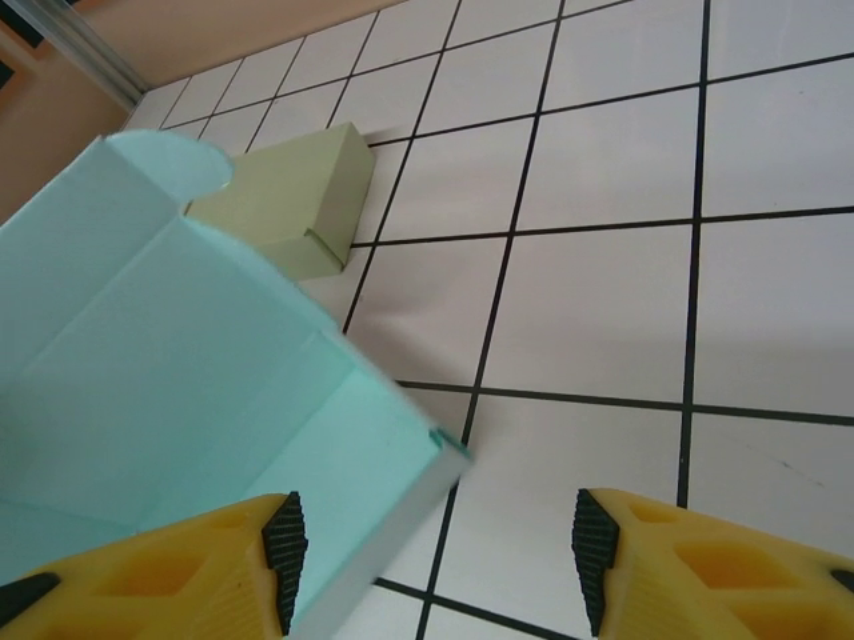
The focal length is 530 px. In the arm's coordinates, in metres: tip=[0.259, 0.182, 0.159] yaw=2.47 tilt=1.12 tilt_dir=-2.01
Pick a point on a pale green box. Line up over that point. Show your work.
Pale green box: pixel (291, 203)
Spot straight below the gripper: (604, 608)
Offset right in the picture ≈ -0.152 m
Offset up in the picture ≈ 0.251 m
Picture right, in the arm's axes = (cos(yaw), sin(yaw)) = (cos(2.47), sin(2.47)) = (-0.783, 0.622)
Picture up, in the arm's axes = (-sin(yaw), cos(yaw)) = (-0.622, -0.783)
Move = offset right × picture right + offset up × picture up = -0.152 × (-0.783, 0.622) + 0.251 × (-0.622, -0.783) = (-0.037, -0.291) m
Target = tip + move = (0.259, 0.182) + (-0.037, -0.291) = (0.222, -0.109) m
Distance to move = √((-0.037)² + (-0.291)²) = 0.293 m
Already lined up (within 0.02 m)? 0.293 ≥ 0.02, so no
